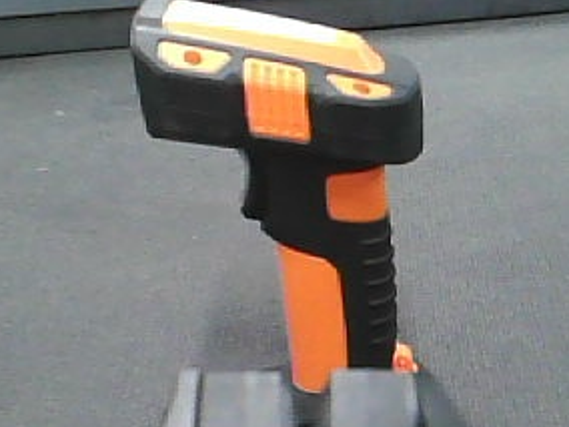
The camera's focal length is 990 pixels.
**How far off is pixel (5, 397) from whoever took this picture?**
Approximately 47.3 cm

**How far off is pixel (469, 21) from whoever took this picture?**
Approximately 93.1 cm

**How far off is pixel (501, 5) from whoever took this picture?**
Approximately 92.6 cm

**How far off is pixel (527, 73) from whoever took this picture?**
Approximately 78.3 cm

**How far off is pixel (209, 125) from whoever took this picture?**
Approximately 33.6 cm

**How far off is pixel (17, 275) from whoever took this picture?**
Approximately 58.2 cm

